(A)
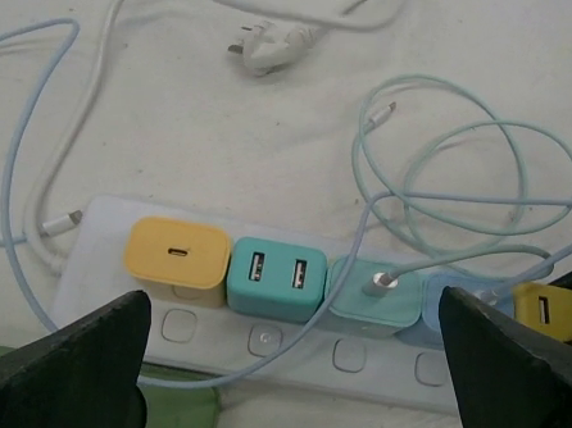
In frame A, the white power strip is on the right.
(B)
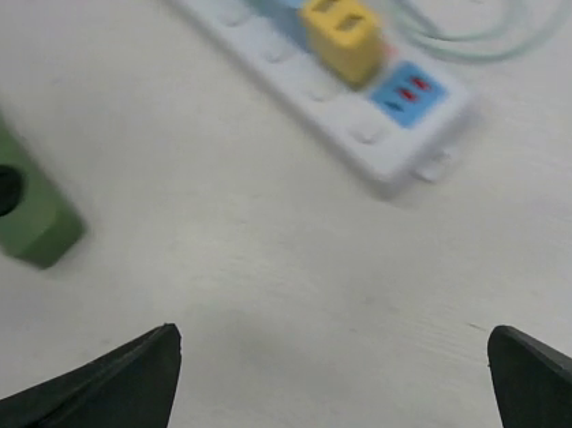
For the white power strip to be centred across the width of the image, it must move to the left.
